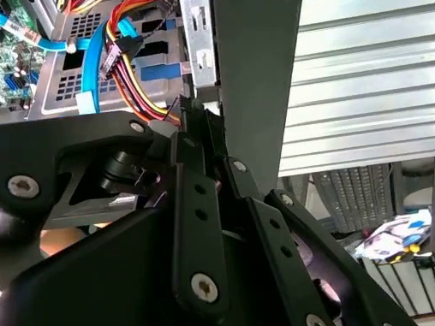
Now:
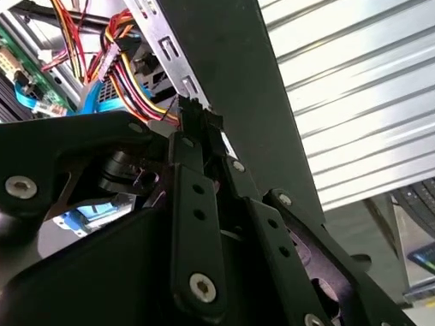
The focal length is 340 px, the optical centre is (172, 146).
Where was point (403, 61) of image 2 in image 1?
[365, 64]
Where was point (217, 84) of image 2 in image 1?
[234, 65]
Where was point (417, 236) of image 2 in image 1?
[318, 211]
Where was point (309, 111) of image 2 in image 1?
hidden
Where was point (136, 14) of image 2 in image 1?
out of view
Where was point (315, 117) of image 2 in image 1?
hidden
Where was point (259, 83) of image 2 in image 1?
[271, 74]
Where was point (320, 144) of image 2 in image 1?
hidden
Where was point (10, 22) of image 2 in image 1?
out of view
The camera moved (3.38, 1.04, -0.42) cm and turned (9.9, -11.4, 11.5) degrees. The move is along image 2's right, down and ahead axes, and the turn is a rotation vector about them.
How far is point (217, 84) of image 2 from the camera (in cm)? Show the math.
Same point in image 1: (234, 65)
Lens distortion: small
Corrected for the turn = (234, 65) rotated by (-9.9, 11.4, -11.5) degrees = (292, 105)
Shift in x = 292 - 217 = 75 px
Pixels from centre = 292 - 172 = 120 px
Depth = (focal length × move right - pixels from centre × move ahead) / shift = (340 × 3.38 - 120 × (-0.42)) / 75 = (1149.2 - (-50.4)) / 75 = 1199.6 / 75 = 16.0 cm
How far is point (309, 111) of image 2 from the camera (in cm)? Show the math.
Same point in image 1: hidden, so can't triangulate
Estimated depth ≈ 40.3 cm
